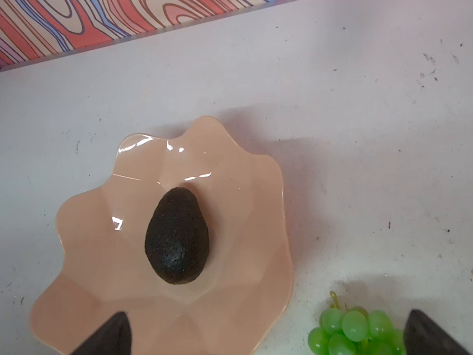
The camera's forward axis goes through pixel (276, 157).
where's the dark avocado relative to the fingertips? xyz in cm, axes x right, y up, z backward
(-8.1, -2.3, -17.7)

